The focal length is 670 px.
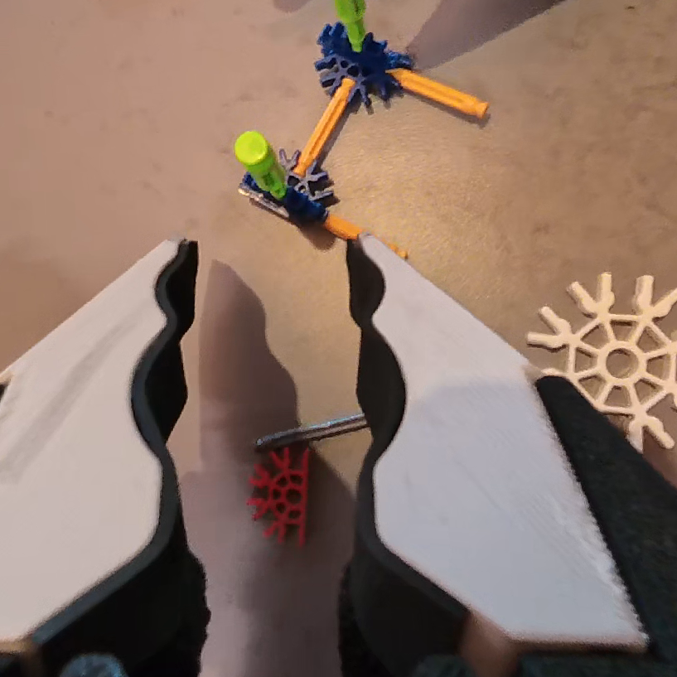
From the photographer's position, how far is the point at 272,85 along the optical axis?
16.5 cm

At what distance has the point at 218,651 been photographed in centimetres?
16.2

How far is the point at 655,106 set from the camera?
0.496 feet

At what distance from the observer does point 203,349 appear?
165 mm

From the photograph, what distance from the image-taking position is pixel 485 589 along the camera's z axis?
2.72 inches

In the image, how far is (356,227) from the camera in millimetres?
158

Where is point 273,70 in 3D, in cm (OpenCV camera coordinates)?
(-1.7, -6.8, 16.4)

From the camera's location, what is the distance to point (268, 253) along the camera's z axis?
0.16m

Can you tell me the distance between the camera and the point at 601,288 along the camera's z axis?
5.82 inches

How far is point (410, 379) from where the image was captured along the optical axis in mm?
96
